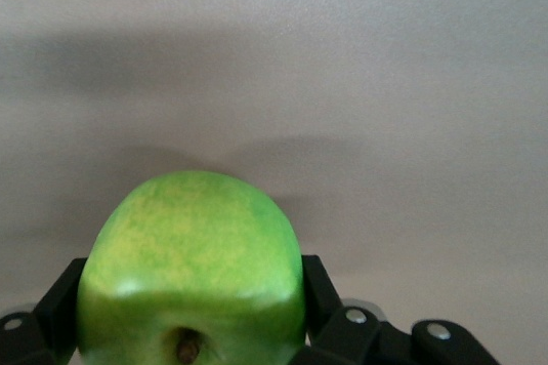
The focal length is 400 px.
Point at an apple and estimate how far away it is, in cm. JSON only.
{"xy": [192, 280], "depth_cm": 10.8}
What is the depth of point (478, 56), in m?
0.184
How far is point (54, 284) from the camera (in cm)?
12.9
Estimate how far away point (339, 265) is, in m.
0.218
